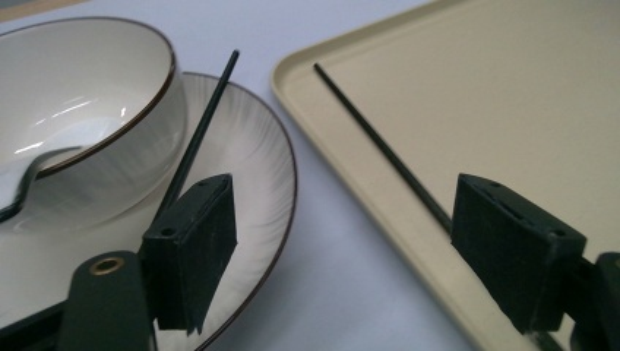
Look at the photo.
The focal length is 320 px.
Please tell me the depth of the spot at pixel 73,234 as seen from the camera.

16.5 centimetres

Which is more close to camera, the white spoon @ 27,180 or the spot at pixel 236,142?

the white spoon @ 27,180

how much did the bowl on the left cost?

i can't tell what the bowl cost from a photo.

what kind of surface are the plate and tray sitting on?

a plain, pale tabletop

What's the depth of the spot at pixel 496,287 in this frame?

8.0 centimetres

What's the z-distance of the spot at pixel 246,21 from the camera?

29.4 centimetres

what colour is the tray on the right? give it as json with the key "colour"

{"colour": "beige"}

